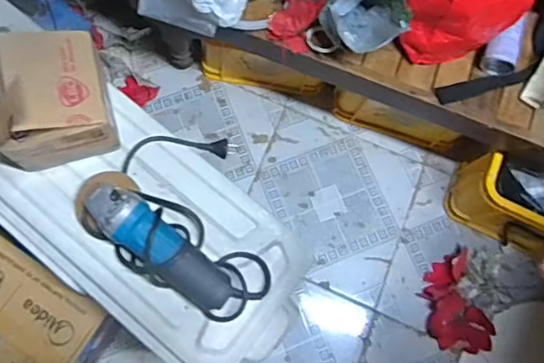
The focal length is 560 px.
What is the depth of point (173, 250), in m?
0.806
